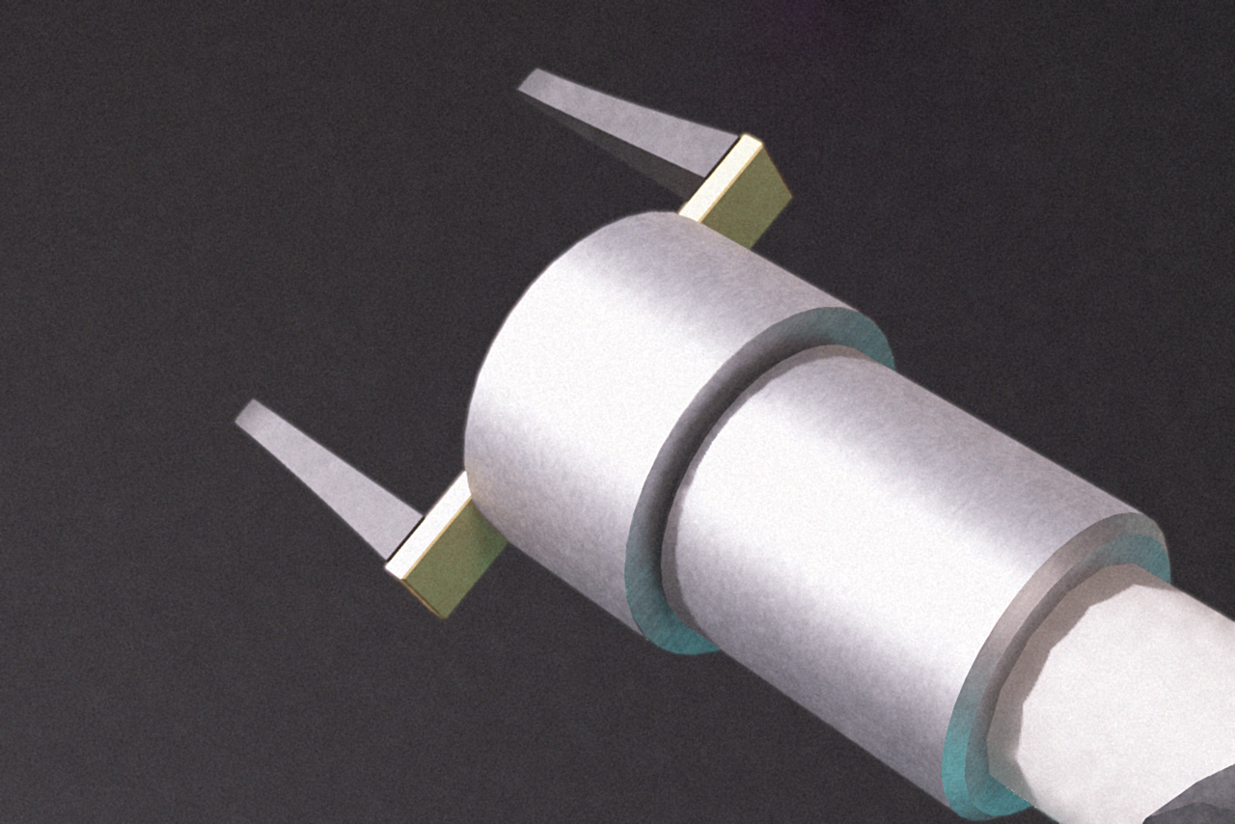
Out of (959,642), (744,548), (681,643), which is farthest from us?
(681,643)

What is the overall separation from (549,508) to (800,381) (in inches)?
2.30

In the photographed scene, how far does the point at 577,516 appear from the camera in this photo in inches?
19.90

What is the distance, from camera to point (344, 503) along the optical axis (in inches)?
21.70

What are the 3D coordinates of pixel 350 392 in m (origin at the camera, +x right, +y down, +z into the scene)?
(-0.214, -0.016, 2.009)

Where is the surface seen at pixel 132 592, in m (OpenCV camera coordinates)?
(-0.348, 0.130, 1.803)

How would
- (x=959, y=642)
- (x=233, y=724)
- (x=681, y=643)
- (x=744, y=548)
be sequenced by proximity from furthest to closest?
1. (x=233, y=724)
2. (x=681, y=643)
3. (x=744, y=548)
4. (x=959, y=642)

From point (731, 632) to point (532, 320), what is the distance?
0.251 ft

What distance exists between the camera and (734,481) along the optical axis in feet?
1.598

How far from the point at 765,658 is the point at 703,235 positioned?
95 millimetres

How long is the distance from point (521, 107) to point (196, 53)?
13.13 inches

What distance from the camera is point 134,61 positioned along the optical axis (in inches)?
96.09

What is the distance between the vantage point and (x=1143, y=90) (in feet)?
8.054

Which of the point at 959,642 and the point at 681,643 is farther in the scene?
the point at 681,643

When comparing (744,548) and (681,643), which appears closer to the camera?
(744,548)

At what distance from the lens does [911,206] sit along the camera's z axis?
7.430 feet

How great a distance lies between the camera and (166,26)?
2.500m

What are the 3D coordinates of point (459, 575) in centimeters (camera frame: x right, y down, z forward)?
(-3.4, 3.6, 54.6)

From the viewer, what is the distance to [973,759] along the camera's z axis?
462 mm

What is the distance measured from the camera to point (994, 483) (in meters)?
0.469

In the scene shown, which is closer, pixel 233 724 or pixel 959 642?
pixel 959 642

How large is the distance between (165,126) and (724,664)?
0.883 metres

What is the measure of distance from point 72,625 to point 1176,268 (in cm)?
100.9
